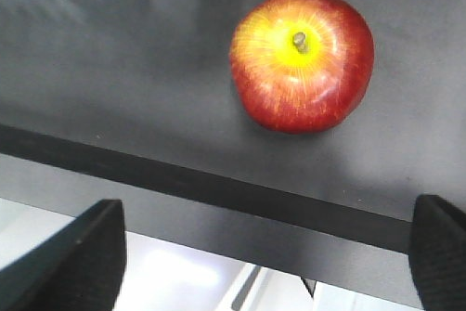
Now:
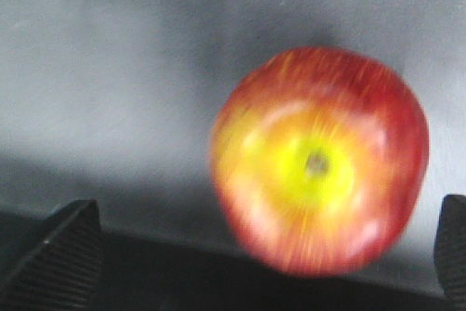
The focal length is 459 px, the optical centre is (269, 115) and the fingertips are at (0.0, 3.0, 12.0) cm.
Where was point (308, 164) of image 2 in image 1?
[293, 40]
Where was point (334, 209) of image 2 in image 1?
[308, 66]
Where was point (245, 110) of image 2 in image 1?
[257, 12]
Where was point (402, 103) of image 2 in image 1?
[353, 12]
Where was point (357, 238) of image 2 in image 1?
[323, 87]
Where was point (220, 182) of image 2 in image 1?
[237, 57]
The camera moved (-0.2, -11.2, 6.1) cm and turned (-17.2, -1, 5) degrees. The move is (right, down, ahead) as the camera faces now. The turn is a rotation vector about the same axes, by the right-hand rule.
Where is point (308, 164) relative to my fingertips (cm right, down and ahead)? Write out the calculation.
In image 1: (293, 40)
Lens distortion: small
Corrected for the turn = (293, 40) rotated by (17.2, 1, -5) degrees = (290, -116)
Shift in y = -116 - 164 = -280 px
Pixels from centre = -116 - 115 = -231 px
Depth = (focal length * move down - pixels from centre * move ahead) / shift = (459 * (-11.2) - (-231) * 6.1) / (-280) = (-5140.8 - (-1409.1)) / (-280) = -3731.7 / (-280) = 13.3 cm
Right of the camera = (x - centre x) * depth / focal length = (308 - 269) * 13.3 / 459 = 1.1 cm
Down from the camera = (y - centre y) * depth / focal length = (164 - 115) * 13.3 / 459 = 1.4 cm
From the fingertips = (right, down, depth) - fingertips = (1.1, 1.4, 13.3) - (0.0, 3.0, 12.0) = (1.1, -1.6, 1.3) cm
Is that point where the fingertips would close? no
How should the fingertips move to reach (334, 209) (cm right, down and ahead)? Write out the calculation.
In image 1: (308, 66)
Lens distortion: small
Corrected for the turn = (308, 66) rotated by (17.2, 1, -5) degrees = (309, -87)
Shift in y = -87 - 209 = -296 px
Pixels from centre = -87 - 115 = -202 px
Depth = (focal length * move down - pixels from centre * move ahead) / shift = (459 * (-11.2) - (-202) * 6.1) / (-296) = (-5140.8 - (-1232.2)) / (-296) = -3908.6 / (-296) = 13.2 cm
Right of the camera = (x - centre x) * depth / focal length = (334 - 269) * 13.2 / 459 = 1.9 cm
Down from the camera = (y - centre y) * depth / focal length = (209 - 115) * 13.2 / 459 = 2.7 cm
From the fingertips = (right, down, depth) - fingertips = (1.9, 2.7, 13.2) - (0.0, 3.0, 12.0) = (1.9, -0.3, 1.2) cm
Is that point where the fingertips would close? maybe
